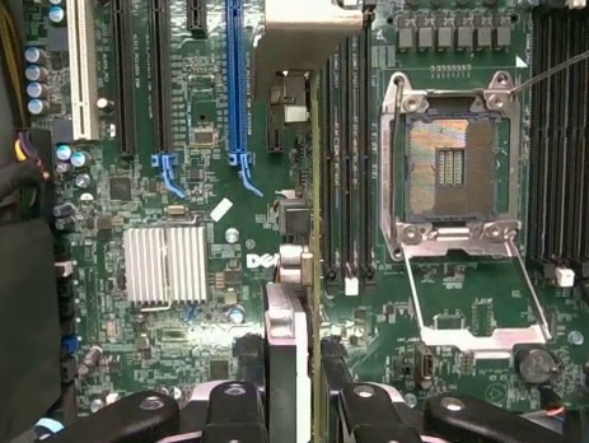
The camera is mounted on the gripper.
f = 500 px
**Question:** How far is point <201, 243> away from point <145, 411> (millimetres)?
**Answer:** 181

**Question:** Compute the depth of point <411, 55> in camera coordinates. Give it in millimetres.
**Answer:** 270

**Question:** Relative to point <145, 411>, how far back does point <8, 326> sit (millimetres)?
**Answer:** 111

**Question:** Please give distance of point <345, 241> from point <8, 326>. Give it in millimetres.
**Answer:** 171

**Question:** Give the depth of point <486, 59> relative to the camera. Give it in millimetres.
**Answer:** 273

